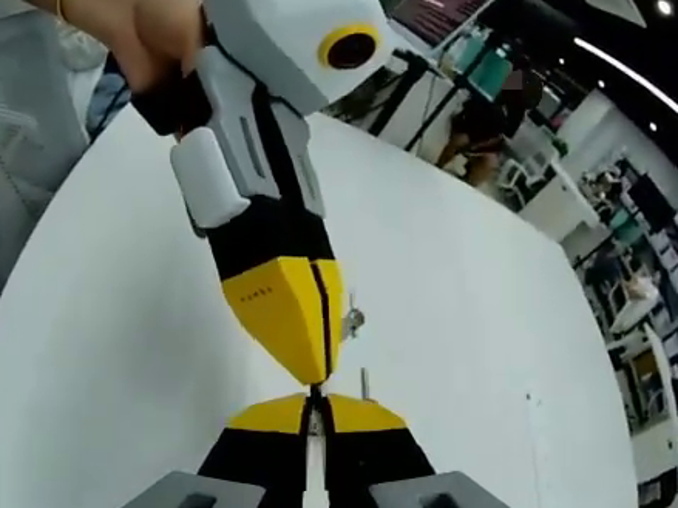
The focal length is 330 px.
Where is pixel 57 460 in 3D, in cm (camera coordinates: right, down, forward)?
(-16.6, 13.1, 11.1)

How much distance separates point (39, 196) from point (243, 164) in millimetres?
277

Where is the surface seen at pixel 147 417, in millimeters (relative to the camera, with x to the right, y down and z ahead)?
(-120, 108, 165)

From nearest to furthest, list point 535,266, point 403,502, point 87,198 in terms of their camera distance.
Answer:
point 403,502, point 87,198, point 535,266

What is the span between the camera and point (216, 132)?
0.094 meters

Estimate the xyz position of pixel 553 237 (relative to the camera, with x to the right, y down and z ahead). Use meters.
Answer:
(2.421, -0.177, 3.083)

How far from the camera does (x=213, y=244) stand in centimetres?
10.2

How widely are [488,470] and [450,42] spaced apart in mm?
658

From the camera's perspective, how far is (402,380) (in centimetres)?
28.9

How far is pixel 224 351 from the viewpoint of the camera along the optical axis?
223mm

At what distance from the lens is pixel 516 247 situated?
64.5 centimetres

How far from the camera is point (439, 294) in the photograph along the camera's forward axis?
397 millimetres

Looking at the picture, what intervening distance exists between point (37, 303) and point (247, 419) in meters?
0.205

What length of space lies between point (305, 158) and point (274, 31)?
2.65 inches

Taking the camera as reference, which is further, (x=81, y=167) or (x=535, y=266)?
(x=535, y=266)

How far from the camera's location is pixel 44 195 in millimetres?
214

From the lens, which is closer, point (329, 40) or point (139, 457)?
point (329, 40)

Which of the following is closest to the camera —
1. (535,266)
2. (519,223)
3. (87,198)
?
(87,198)

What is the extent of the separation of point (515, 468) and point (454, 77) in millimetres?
1821

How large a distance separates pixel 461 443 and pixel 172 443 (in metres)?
0.265

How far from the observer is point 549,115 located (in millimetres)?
4486

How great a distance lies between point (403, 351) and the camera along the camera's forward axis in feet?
1.022

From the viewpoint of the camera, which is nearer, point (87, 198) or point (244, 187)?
point (244, 187)
